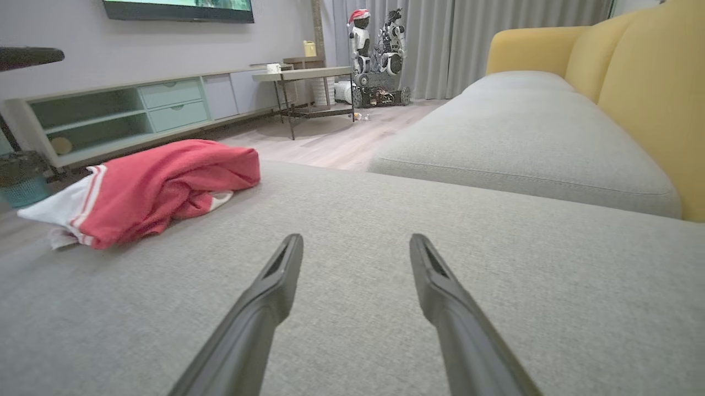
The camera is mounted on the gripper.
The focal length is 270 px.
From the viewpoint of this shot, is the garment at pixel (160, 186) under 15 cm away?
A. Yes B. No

B. No

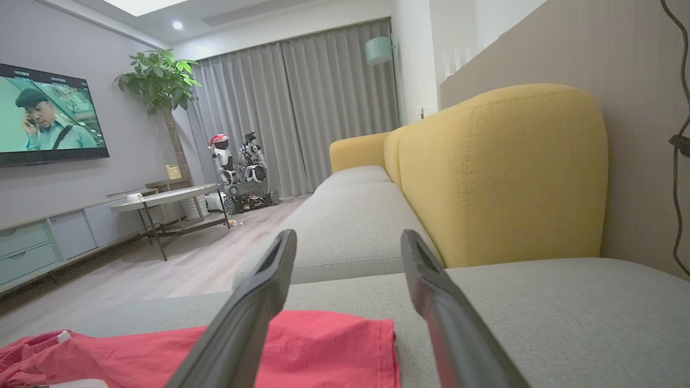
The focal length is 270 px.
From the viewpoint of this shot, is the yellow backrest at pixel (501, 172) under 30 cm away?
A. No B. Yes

A. No

